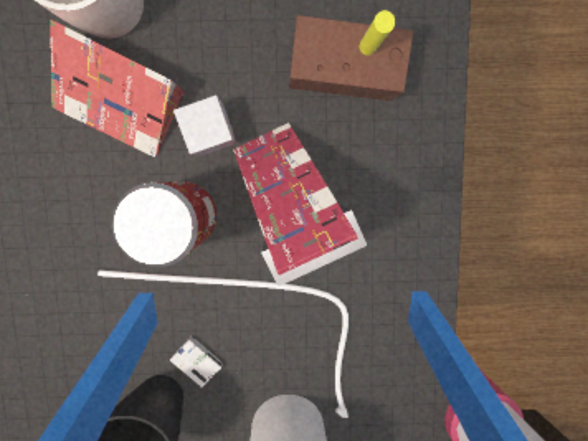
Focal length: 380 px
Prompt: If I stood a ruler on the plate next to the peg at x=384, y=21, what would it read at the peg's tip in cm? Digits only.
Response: 5.8

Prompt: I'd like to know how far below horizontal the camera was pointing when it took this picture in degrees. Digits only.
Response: 83

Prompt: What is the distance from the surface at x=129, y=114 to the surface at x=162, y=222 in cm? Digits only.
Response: 14.8

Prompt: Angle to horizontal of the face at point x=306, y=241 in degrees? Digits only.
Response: 52

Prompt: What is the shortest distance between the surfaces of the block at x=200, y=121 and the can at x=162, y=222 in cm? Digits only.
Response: 3.0

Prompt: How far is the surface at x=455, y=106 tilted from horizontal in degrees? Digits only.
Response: 0

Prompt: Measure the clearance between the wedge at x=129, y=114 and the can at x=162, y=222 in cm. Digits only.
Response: 3.3

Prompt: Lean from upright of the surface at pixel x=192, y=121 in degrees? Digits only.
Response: 90

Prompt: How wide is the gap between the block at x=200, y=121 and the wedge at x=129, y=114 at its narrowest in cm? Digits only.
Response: 1.1

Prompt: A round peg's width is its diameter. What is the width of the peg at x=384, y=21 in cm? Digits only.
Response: 1.7

